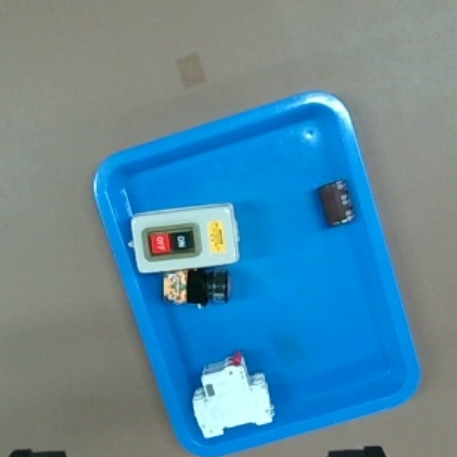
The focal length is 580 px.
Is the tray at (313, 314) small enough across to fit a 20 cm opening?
no

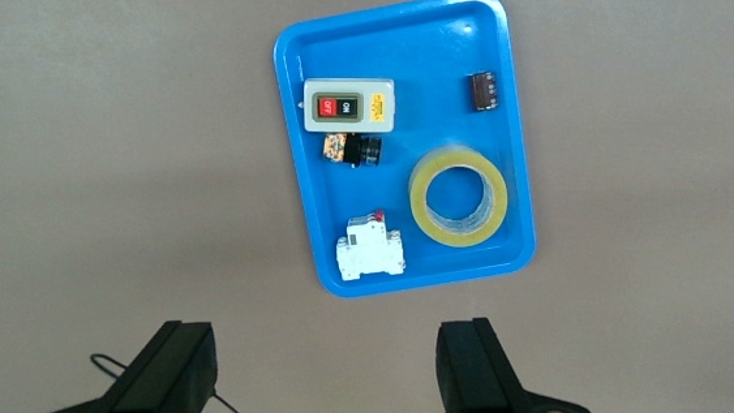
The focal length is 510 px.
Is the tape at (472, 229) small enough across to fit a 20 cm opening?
yes

